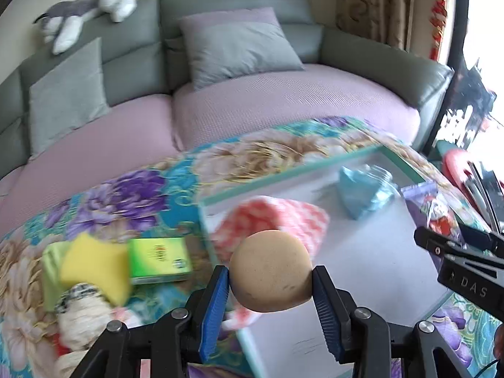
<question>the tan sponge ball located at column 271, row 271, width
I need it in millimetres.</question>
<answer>45 millimetres</answer>
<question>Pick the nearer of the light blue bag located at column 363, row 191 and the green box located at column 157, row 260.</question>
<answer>the green box</answer>
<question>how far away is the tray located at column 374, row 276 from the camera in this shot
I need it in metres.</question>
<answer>0.212 metres</answer>
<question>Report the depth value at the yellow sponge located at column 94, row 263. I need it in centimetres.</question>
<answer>18.8 centimetres</answer>
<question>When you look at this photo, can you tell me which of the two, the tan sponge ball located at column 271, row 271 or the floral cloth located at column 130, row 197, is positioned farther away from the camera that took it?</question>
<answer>the floral cloth</answer>
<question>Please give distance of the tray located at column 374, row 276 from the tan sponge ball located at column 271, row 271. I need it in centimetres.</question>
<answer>15.1 centimetres</answer>
